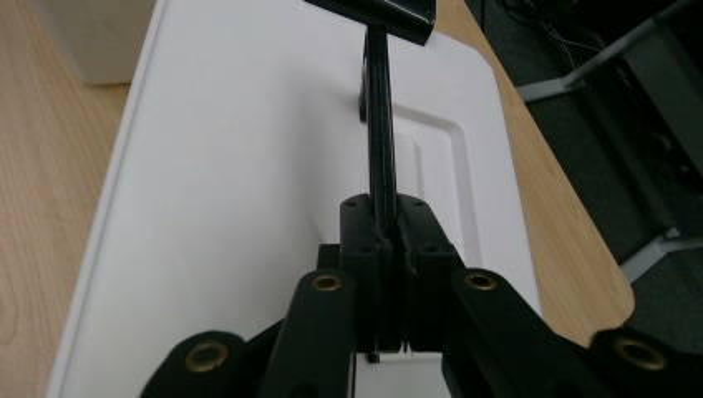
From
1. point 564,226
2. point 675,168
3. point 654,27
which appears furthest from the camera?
point 675,168

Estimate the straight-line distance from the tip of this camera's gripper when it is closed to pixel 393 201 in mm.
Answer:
12

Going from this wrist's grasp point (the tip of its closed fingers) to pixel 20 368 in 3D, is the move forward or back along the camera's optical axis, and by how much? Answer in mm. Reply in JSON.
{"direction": "forward", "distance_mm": 83}

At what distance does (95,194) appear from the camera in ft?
0.766

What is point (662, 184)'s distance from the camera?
1511 millimetres

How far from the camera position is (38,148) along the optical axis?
0.230 metres

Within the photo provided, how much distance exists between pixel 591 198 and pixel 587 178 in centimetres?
8.1

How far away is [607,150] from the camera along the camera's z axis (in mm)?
1446

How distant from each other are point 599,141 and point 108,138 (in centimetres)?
168.2

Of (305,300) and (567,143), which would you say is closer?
(305,300)

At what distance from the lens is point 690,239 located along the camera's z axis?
127.1 cm

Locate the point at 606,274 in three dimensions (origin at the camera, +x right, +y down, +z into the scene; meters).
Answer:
(0.269, 0.080, 0.377)

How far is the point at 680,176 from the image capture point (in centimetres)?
154.5

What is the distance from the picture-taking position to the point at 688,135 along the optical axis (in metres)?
1.215

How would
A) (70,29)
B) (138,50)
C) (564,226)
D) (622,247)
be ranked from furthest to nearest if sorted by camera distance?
(622,247)
(564,226)
(138,50)
(70,29)

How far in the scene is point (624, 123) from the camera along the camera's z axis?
61.06 inches

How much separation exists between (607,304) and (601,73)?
1.642 metres

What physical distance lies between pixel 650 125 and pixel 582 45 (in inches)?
18.38

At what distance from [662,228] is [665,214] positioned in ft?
0.258

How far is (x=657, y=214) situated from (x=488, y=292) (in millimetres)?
1824

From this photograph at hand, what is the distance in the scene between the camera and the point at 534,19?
4.973ft

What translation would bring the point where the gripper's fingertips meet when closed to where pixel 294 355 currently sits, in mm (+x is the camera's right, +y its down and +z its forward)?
(-17, 17, -59)

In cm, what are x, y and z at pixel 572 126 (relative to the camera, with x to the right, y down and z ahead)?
(87.2, -28.2, 140.8)

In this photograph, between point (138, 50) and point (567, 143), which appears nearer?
point (138, 50)

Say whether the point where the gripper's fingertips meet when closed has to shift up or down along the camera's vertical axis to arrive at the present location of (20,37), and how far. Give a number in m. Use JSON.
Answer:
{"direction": "up", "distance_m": 0.117}

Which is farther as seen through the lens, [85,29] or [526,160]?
[526,160]

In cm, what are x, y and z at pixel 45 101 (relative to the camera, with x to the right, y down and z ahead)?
(-20.4, -6.5, 24.0)
